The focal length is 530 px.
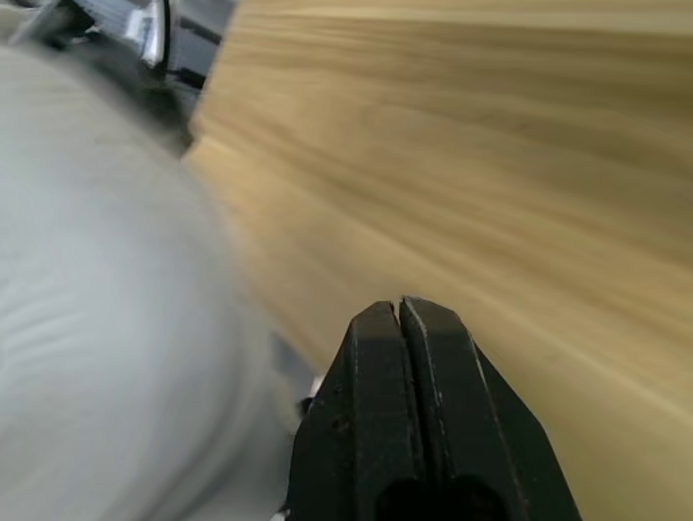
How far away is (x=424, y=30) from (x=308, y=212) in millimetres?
157

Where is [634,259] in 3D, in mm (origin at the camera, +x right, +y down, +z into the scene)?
(123, 0, 220)

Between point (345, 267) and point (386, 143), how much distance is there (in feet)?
0.30

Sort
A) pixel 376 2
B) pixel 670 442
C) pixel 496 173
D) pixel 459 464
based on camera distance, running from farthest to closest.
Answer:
pixel 376 2
pixel 496 173
pixel 670 442
pixel 459 464

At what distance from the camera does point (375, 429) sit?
0.06 m

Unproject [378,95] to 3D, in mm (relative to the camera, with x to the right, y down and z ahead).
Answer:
(23, -119, 379)

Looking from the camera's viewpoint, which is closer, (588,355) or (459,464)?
(459,464)

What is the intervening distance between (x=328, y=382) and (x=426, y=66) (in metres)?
0.32

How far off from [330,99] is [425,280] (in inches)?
7.51

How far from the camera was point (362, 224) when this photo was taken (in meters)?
0.36

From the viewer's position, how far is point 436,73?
338mm

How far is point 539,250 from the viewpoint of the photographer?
0.26 m

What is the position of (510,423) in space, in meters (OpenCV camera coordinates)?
(0.021, 0.021, 0.066)

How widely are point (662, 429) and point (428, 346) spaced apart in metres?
0.18

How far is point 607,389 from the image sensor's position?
217 millimetres

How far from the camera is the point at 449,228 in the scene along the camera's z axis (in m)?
0.30

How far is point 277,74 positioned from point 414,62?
7.33 inches

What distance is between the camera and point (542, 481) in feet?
0.20

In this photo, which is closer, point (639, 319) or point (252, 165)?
point (639, 319)

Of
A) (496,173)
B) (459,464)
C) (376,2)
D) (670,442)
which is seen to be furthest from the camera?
(376,2)

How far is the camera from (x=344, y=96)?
1.348 ft

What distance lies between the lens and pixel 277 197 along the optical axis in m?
0.46

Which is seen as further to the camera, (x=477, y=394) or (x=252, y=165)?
(x=252, y=165)
